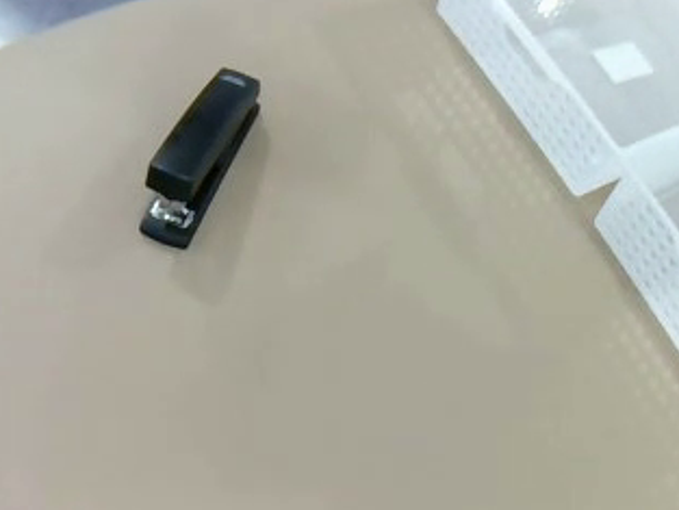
- How far from the black stapler seen at column 200, row 159 is point column 111, row 131? Tell me briefly.
- Close to 4.1 inches.
- I'm checking: the black stapler seen at column 200, row 159 further than 10 inches from the camera? True or false?
- true
- Tell me the distance from the camera to point column 111, row 131. Answer in a sentence.
- The depth is 20.2 inches.
